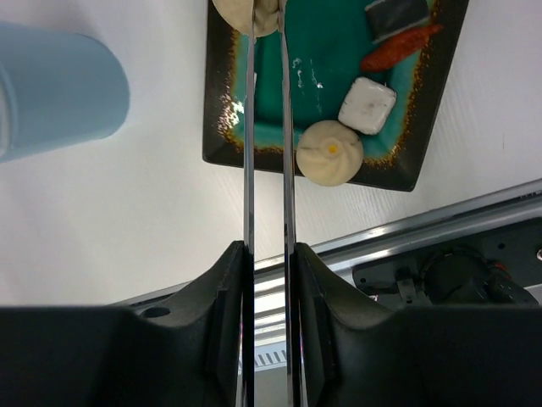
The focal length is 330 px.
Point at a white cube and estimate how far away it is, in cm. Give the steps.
Pixel: (367, 105)
Endpoints: (355, 129), (378, 83)
Apparent size = √((378 - 355)² + (129 - 83)²) = 51 px
Physical size ≈ 4.1 cm
Distance from the camera = focal length · physical size / apparent size = 330 · 4.1 / 51 = 26.5 cm
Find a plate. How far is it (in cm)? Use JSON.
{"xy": [328, 36], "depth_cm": 28.6}
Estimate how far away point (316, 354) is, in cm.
7.5
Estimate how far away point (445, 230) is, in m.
0.341
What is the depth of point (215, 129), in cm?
31.8
